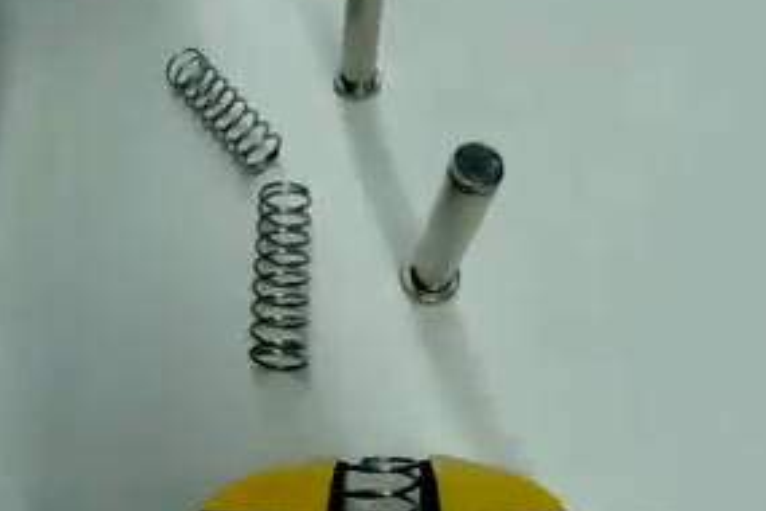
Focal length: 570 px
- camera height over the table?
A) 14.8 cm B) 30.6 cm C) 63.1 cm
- A
